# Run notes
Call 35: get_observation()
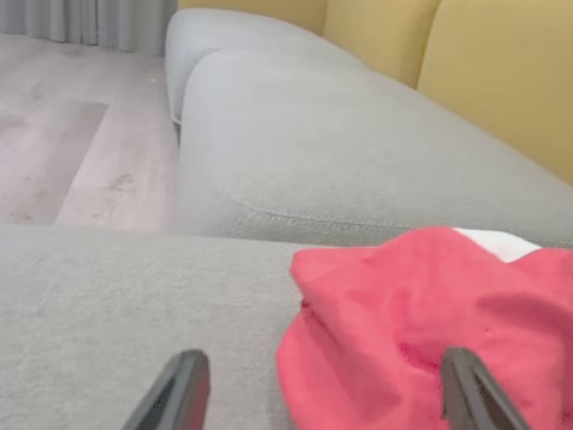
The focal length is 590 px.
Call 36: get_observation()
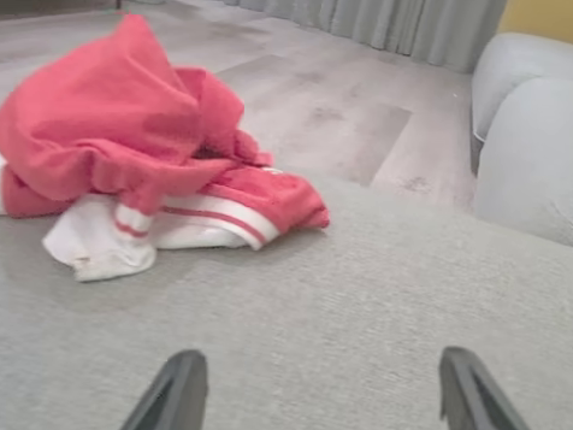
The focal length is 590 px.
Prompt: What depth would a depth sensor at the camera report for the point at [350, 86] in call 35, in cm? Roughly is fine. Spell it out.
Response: One hundred twenty-two centimetres

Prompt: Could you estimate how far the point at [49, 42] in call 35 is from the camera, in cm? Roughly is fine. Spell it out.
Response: Three hundred thirty-six centimetres

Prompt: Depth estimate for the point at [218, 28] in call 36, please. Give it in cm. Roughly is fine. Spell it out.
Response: Three hundred twelve centimetres

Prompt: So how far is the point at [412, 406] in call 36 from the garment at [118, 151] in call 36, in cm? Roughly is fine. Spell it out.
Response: Seventeen centimetres

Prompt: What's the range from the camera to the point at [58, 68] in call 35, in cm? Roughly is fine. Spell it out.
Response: Two hundred eighty-one centimetres

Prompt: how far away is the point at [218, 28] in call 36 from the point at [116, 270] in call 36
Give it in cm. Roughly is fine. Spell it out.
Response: Two hundred ninety-nine centimetres

